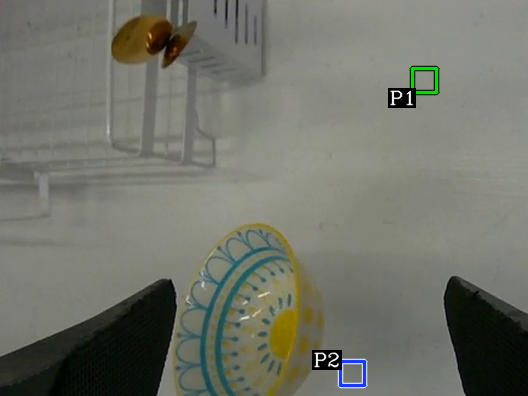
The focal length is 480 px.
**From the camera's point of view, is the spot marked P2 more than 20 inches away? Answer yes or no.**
No.

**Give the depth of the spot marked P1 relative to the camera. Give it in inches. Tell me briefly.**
About 15.8 inches from the camera.

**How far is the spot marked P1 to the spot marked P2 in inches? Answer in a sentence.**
I get 10.4 inches.

